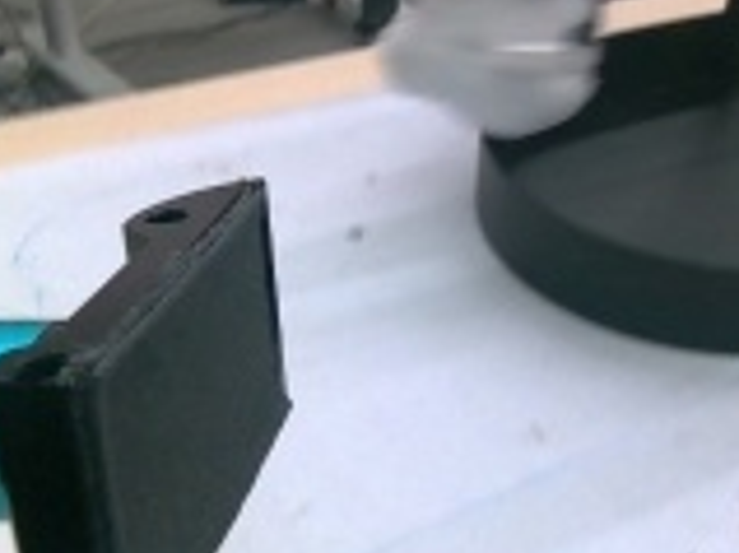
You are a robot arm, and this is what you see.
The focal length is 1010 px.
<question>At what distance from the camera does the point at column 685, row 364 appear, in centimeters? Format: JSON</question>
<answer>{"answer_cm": 26.8}</answer>
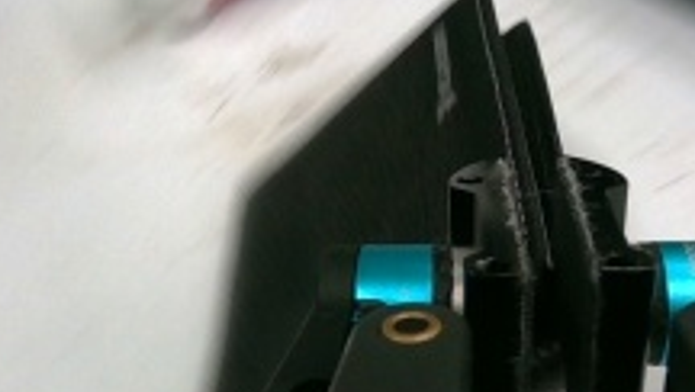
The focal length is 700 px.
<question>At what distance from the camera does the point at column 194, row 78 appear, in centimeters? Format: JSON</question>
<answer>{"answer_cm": 27.8}</answer>
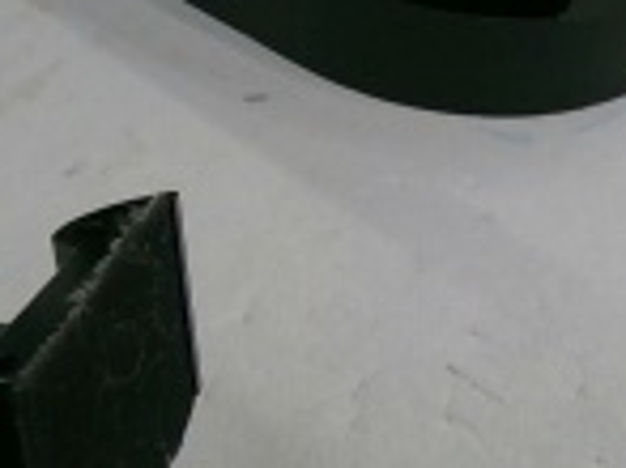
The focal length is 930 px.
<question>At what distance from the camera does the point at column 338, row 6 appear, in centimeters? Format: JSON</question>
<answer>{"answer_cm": 22.3}</answer>
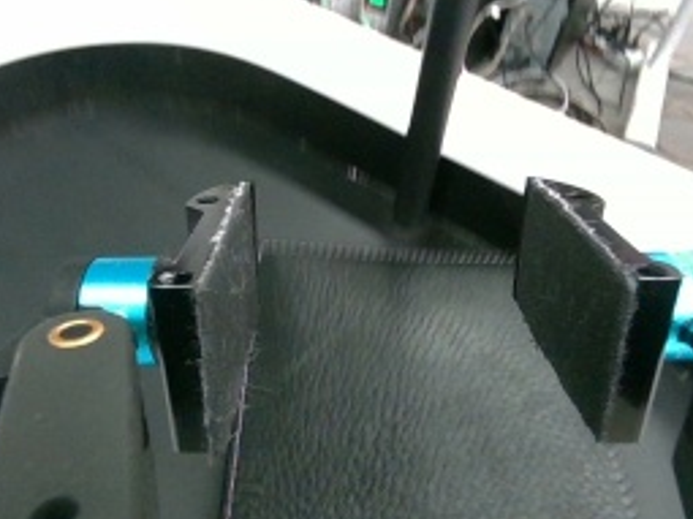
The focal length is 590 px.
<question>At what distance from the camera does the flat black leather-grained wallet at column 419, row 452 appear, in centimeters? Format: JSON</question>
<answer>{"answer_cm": 14.7}</answer>
